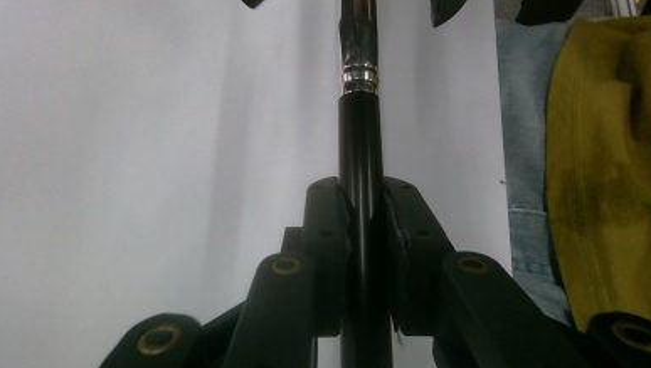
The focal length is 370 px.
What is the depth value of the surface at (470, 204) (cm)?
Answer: 18.3 centimetres.
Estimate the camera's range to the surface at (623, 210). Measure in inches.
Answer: 8.1 inches.
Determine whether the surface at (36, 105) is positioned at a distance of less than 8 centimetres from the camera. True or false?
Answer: False.
